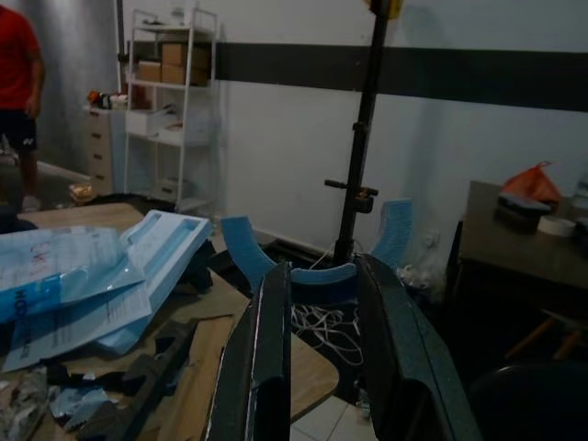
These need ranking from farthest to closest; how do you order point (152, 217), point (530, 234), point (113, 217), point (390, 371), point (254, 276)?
point (530, 234) → point (113, 217) → point (152, 217) → point (254, 276) → point (390, 371)

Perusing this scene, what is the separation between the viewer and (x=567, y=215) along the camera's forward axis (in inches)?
41.28

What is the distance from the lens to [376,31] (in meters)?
1.408

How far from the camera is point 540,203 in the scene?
1131 millimetres

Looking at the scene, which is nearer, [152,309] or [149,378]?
[149,378]

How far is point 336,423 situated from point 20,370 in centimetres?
105.9

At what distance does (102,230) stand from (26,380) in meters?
0.191

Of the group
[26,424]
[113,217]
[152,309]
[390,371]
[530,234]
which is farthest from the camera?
[530,234]

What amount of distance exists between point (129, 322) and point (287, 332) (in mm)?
352

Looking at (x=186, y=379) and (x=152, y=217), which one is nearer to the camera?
(x=186, y=379)

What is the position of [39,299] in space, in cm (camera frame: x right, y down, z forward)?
(-25.2, 8.3, 37.2)

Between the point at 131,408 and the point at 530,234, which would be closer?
the point at 131,408

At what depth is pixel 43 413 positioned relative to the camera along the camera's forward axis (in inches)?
11.81

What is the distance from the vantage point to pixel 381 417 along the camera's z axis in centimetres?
7.0

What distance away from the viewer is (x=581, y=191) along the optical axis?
46.49 inches

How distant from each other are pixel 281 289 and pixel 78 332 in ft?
1.214

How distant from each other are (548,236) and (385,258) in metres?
1.039

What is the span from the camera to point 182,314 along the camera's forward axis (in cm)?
44.9

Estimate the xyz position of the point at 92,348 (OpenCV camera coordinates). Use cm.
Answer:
(-20.3, 13.5, 37.9)

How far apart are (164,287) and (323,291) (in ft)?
1.143

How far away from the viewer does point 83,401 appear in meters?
0.309

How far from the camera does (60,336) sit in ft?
1.226

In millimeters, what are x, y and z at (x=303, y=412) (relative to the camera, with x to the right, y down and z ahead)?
(10, 176, 332)
